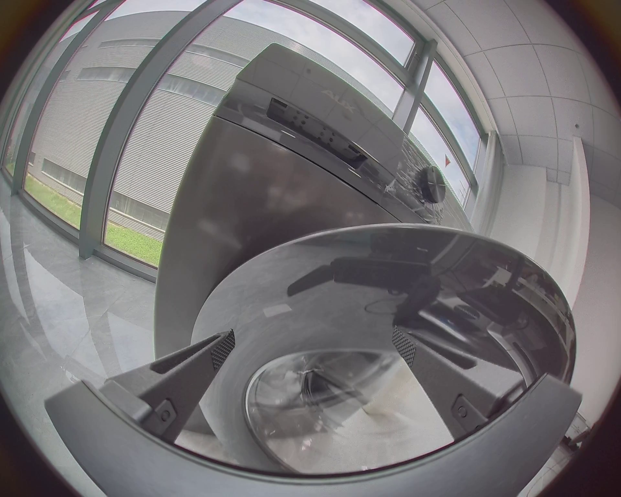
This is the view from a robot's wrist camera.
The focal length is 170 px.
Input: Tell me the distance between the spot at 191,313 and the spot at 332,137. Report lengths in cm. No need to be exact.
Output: 26
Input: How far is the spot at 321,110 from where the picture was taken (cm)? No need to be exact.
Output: 14
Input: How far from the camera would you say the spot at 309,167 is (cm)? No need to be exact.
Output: 17
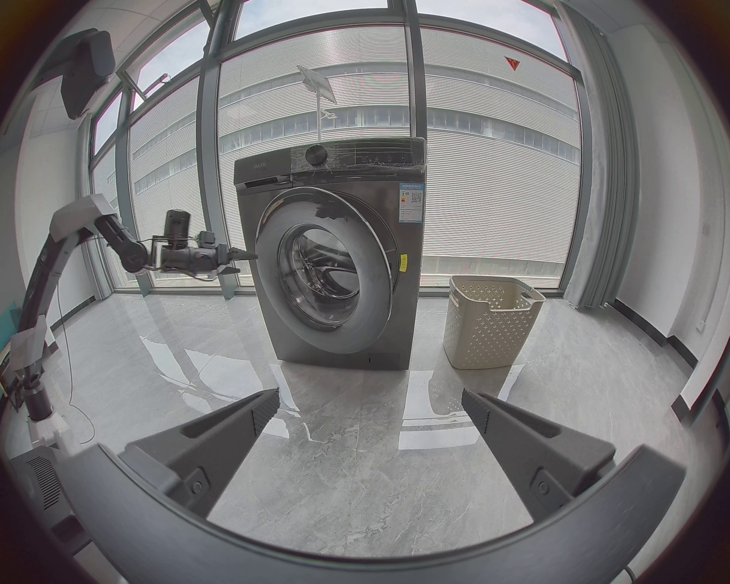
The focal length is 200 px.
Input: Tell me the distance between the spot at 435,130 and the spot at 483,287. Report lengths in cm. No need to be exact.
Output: 96
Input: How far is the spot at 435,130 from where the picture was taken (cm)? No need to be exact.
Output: 94
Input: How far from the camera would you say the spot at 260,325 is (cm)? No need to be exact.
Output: 112
